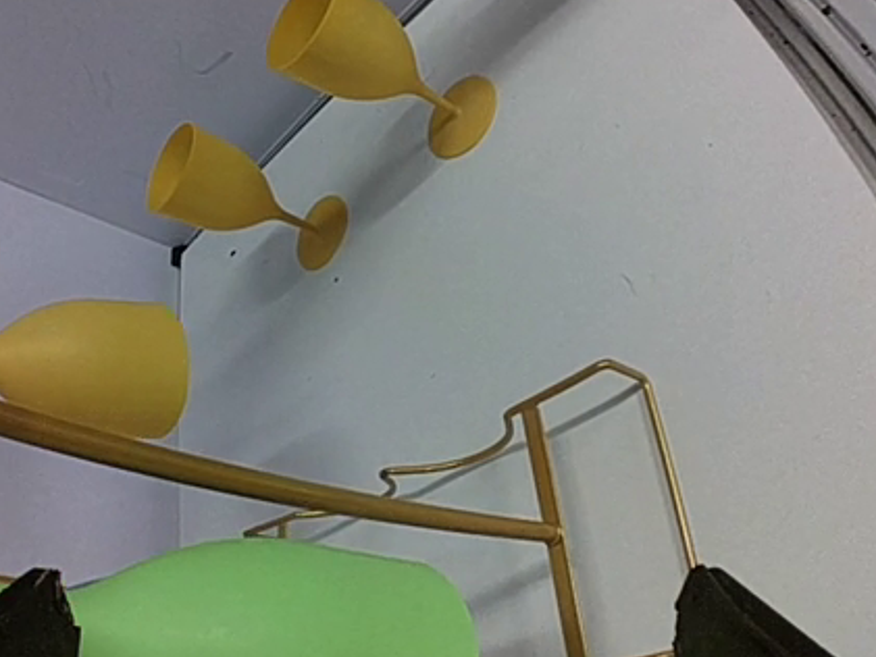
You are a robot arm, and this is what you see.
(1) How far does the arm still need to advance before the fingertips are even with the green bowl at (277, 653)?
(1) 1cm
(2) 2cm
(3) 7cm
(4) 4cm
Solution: 4
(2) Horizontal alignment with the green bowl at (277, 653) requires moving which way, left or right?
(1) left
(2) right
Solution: 1
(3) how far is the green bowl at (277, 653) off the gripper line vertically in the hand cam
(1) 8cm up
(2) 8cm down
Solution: 2
